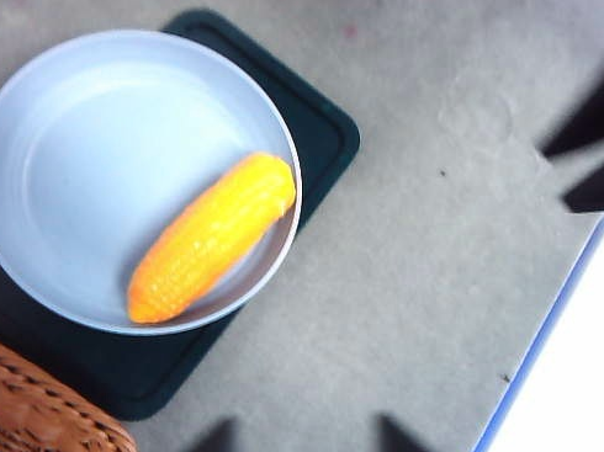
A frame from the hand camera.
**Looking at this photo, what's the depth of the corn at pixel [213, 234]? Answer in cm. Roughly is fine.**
34 centimeters

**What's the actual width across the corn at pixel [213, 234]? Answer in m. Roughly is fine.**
0.05 meters

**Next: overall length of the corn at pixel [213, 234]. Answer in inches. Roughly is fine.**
6 inches

